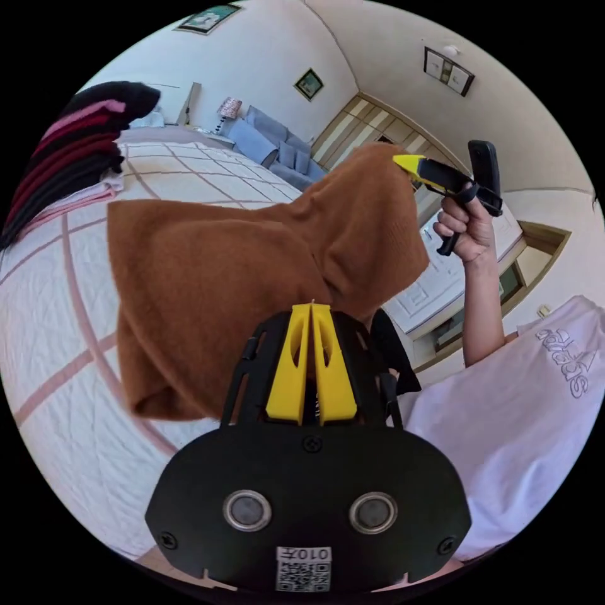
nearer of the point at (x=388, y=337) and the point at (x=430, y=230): the point at (x=388, y=337)
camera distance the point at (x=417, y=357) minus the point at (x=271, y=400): 1.955 m
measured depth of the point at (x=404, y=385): 0.401 m
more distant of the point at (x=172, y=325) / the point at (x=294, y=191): the point at (x=294, y=191)
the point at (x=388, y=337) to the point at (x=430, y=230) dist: 1.853 m
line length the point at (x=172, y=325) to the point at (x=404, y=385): 0.504 m
